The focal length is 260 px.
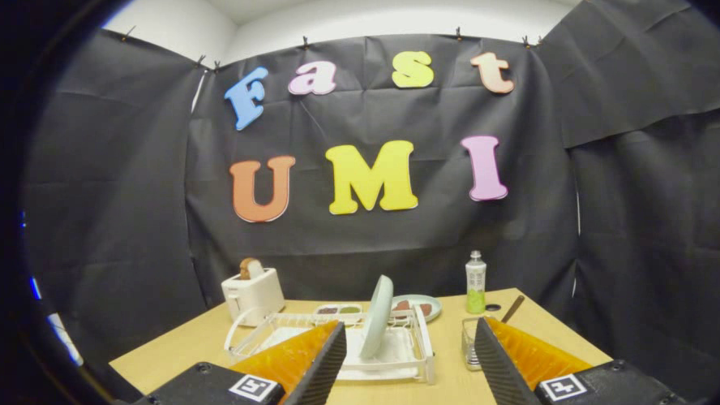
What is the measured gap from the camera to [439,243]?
0.96 m

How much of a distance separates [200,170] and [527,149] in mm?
1495

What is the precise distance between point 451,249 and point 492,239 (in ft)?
0.58

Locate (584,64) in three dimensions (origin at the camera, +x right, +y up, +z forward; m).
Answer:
(0.884, 0.727, 0.630)

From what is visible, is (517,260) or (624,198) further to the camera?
(517,260)

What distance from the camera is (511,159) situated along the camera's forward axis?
93.3 centimetres

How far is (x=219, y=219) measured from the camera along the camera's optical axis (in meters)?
1.05

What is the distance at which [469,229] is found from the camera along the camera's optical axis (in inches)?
37.22

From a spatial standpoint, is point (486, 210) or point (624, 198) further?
point (486, 210)

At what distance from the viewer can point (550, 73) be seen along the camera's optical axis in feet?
2.94

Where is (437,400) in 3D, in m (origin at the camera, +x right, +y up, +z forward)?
(0.102, -0.365, 0.286)

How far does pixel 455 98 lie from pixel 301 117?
0.67 meters

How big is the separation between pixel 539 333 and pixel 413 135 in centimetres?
91.0

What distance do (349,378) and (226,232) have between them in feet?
2.98

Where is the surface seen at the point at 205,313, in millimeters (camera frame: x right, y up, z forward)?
(-574, -417, 715)

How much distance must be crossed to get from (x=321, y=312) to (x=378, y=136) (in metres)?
0.77

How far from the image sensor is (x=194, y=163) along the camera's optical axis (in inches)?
42.56

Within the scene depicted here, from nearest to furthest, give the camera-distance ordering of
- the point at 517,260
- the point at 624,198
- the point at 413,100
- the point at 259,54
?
1. the point at 624,198
2. the point at 517,260
3. the point at 413,100
4. the point at 259,54

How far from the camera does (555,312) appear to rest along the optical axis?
0.82 meters

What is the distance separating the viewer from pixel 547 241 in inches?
34.29

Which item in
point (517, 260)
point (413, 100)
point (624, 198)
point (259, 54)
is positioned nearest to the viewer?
point (624, 198)

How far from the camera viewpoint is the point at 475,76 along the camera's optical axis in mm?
1004

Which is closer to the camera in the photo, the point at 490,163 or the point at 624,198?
the point at 624,198
